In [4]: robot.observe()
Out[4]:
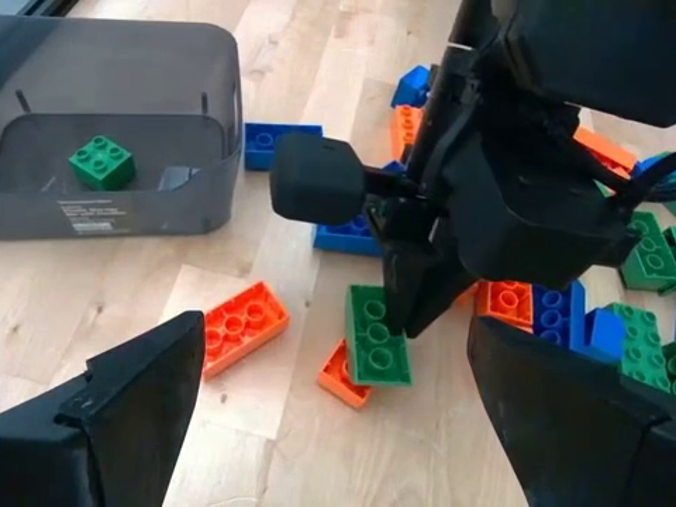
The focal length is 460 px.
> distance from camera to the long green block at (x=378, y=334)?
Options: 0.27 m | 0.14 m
0.27 m
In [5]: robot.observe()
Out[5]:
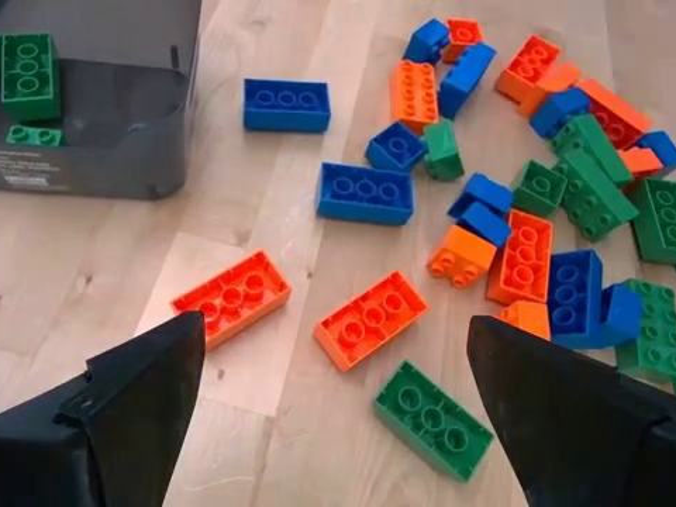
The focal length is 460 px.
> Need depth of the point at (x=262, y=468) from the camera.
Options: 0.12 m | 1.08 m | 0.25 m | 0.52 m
0.25 m
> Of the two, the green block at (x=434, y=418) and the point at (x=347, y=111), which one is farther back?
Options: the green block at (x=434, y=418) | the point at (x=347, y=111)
the point at (x=347, y=111)
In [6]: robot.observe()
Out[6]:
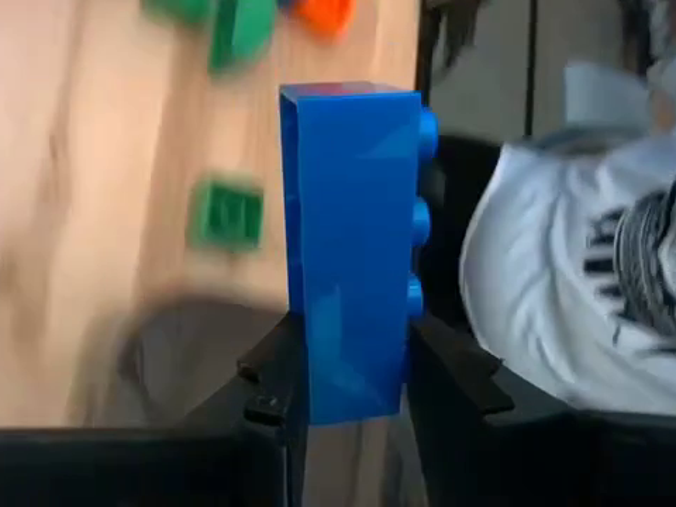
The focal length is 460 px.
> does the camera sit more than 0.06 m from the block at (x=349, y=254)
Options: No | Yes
Yes
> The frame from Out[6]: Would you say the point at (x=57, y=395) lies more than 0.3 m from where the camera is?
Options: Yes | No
No
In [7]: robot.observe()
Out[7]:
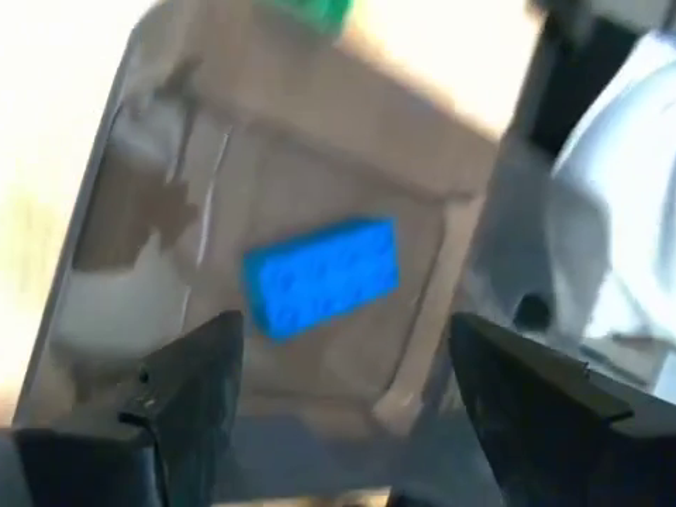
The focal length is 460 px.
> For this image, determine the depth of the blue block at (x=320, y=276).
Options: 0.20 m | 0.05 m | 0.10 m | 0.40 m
0.20 m
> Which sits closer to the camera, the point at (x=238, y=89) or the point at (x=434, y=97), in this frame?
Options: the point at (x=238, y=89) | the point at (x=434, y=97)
the point at (x=238, y=89)
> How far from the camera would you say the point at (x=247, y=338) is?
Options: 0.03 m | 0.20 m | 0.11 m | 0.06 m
0.20 m
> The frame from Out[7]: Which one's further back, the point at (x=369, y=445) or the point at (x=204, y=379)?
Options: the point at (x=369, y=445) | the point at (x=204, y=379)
the point at (x=369, y=445)
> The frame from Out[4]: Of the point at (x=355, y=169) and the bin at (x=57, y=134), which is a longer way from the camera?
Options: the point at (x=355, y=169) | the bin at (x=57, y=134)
the bin at (x=57, y=134)
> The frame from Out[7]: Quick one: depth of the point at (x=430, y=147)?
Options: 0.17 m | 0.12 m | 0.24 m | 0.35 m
0.24 m
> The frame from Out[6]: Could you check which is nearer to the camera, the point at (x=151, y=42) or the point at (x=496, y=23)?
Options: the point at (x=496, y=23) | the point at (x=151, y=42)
the point at (x=151, y=42)
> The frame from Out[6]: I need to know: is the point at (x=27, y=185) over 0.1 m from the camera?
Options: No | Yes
Yes
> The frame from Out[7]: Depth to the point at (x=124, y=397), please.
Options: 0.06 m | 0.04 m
0.06 m
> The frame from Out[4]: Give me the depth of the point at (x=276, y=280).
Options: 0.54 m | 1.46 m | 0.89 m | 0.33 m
0.33 m
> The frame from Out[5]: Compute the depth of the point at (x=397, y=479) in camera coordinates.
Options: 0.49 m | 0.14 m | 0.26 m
0.26 m
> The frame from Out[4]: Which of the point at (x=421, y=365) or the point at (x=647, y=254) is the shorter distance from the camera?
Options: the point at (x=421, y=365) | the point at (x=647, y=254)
the point at (x=421, y=365)
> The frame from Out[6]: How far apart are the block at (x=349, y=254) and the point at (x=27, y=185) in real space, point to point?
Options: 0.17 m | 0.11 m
0.17 m
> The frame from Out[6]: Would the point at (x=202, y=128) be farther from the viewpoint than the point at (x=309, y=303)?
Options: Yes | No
Yes
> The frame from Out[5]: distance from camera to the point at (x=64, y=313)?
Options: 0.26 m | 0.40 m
0.26 m
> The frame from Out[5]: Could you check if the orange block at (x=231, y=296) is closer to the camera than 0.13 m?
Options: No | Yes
No
